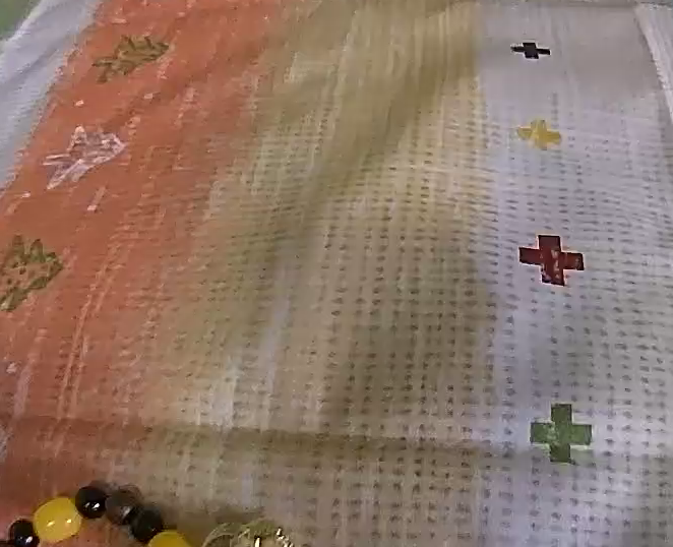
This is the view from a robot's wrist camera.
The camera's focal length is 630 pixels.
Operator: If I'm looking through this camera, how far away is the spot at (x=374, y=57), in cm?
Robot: 26.0 cm
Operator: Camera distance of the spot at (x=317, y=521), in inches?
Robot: 5.9 in
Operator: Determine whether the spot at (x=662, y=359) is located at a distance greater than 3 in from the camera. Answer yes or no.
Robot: yes
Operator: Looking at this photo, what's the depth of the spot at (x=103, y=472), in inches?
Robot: 6.6 in
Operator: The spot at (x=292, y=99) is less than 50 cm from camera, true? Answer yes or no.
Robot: yes
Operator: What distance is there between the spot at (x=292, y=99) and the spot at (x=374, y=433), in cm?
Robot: 14.8 cm
